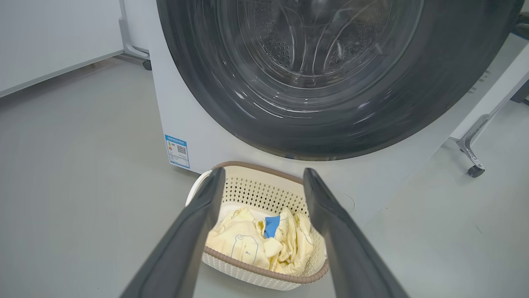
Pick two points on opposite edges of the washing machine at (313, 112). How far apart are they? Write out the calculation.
Actual span ≈ 61.3 cm
Edge pixels: (160, 112), (469, 112)
Apparent span = 469 − 160 = 309 px
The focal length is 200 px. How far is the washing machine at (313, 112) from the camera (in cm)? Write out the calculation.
Distance = focal length × actual span / apparent span = 200 × 61.3 / 309 = 39.7 cm
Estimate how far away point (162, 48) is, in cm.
39.1
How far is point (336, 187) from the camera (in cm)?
48.4
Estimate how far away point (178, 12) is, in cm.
32.0
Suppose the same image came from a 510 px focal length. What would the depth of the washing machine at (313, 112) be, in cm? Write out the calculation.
Distance = focal length × actual span / apparent span = 510 × 61.3 / 309 = 101.2 cm
